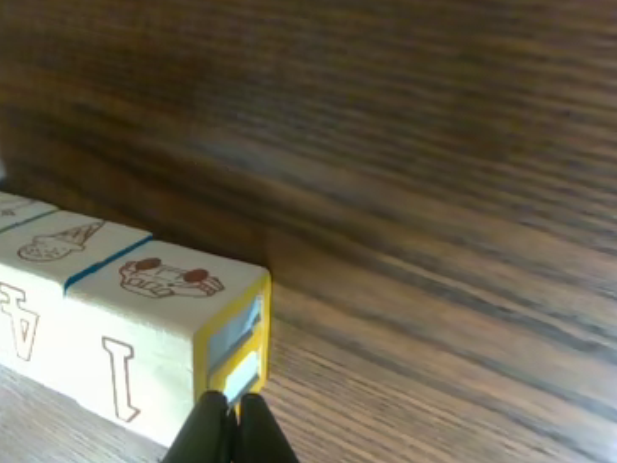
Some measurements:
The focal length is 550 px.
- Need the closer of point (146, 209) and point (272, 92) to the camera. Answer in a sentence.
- I'd say point (272, 92).
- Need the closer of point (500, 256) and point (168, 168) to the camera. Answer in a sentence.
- I'd say point (500, 256).
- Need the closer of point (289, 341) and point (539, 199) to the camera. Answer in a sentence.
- I'd say point (539, 199).
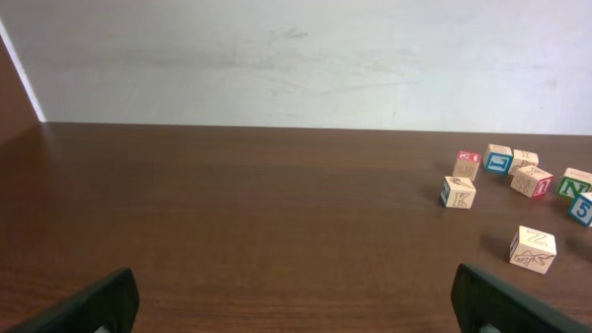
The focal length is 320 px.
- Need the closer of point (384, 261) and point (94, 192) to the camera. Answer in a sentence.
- I'd say point (384, 261).
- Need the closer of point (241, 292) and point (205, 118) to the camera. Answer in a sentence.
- I'd say point (241, 292).
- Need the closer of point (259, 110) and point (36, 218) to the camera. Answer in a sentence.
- I'd say point (36, 218).
